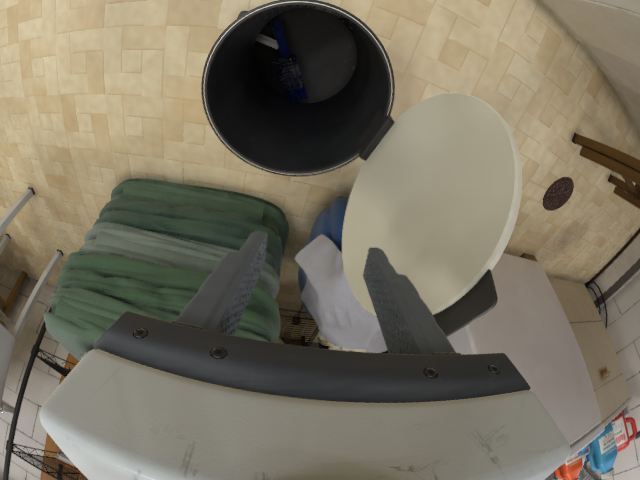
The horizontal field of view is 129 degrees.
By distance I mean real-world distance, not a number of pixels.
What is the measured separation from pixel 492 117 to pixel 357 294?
0.226 meters

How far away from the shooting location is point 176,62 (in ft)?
1.779

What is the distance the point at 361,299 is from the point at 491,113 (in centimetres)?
22.6

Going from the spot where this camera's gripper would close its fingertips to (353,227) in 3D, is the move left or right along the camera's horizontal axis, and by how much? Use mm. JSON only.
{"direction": "right", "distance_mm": 45}

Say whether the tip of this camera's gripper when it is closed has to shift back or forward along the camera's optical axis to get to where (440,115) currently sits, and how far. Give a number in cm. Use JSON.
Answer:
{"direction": "forward", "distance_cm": 4.8}

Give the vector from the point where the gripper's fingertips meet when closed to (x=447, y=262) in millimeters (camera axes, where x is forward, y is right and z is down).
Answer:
(1, 104, 7)

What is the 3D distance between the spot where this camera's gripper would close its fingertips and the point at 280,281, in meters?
1.002

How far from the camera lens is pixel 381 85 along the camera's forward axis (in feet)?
1.160

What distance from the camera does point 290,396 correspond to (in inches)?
2.29

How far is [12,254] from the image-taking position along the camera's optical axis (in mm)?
1056

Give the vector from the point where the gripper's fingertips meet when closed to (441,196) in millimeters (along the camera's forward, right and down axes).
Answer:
(25, 110, -49)

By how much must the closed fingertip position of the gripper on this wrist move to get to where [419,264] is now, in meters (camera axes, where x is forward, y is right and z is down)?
(0.029, 0.090, 0.011)

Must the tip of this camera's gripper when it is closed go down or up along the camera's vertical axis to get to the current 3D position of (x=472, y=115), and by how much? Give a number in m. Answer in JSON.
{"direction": "up", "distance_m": 0.124}

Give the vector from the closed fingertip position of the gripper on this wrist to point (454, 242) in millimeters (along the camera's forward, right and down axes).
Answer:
(0, 109, -9)

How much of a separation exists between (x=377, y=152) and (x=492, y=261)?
0.227m

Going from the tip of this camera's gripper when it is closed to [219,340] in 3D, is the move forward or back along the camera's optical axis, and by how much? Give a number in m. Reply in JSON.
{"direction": "back", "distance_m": 0.136}

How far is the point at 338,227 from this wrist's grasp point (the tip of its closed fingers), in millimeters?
488

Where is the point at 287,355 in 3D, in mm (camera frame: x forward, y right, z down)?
(71, -9, 31)

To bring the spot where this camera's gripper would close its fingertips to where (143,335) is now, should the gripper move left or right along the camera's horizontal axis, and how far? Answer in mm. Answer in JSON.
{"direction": "left", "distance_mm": 46}

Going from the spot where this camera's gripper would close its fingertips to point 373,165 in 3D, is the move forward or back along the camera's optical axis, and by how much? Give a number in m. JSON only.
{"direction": "forward", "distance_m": 0.147}
